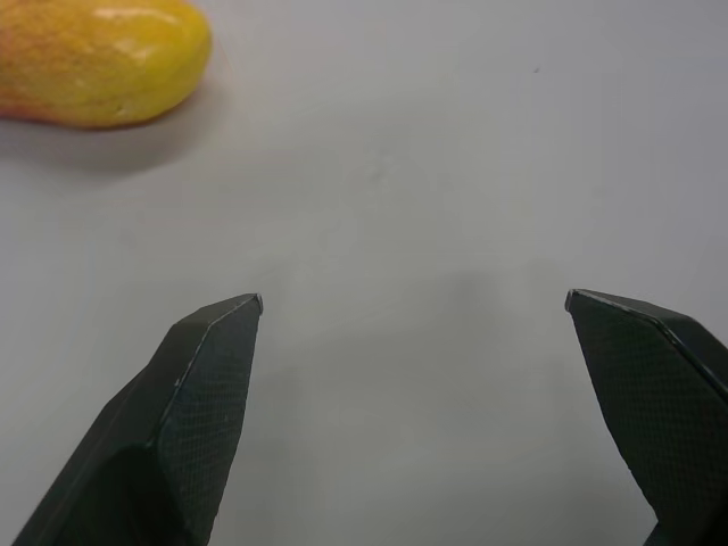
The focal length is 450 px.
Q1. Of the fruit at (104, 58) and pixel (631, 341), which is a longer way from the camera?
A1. My answer is the fruit at (104, 58).

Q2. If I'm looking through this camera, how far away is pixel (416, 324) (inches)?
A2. Roughly 4.8in.

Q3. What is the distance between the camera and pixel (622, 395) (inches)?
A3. 3.2in from the camera.

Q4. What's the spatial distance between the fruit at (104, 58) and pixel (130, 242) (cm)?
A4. roughly 5.6cm

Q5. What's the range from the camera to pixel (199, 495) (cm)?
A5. 6.6cm or so.

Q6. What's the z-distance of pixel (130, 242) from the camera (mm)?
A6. 139mm.

